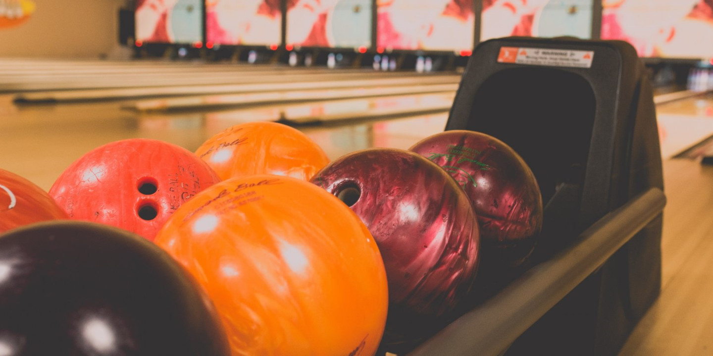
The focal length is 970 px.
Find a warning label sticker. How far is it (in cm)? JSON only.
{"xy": [546, 57], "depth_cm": 179.9}
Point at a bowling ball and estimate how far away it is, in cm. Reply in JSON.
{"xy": [411, 233], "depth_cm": 121.1}
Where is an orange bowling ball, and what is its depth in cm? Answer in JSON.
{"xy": [262, 152], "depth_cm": 142.3}
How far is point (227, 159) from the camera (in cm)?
142.7
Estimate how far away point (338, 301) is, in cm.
106.7
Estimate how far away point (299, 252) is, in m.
1.06
